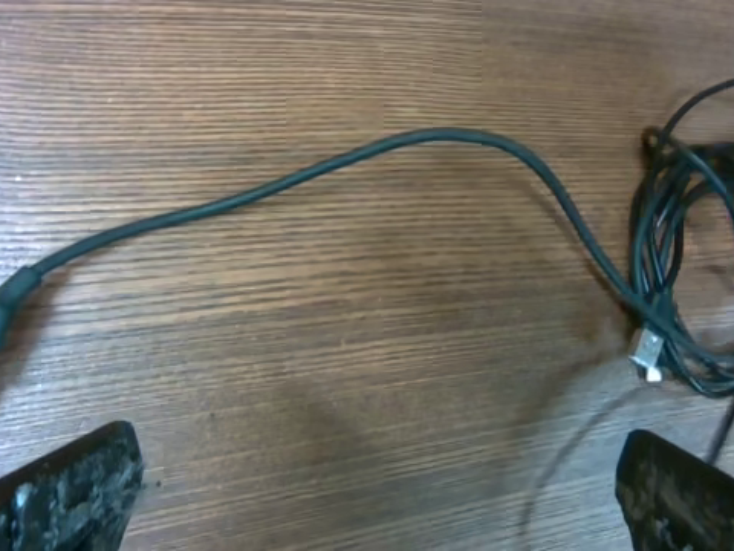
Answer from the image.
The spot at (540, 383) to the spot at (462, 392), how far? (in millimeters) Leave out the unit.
34
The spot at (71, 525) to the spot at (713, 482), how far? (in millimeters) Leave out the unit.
97
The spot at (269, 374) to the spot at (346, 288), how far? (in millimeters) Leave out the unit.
40
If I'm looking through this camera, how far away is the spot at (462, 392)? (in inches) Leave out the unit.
7
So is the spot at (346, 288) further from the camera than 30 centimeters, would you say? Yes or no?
no
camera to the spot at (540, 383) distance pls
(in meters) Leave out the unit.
0.20
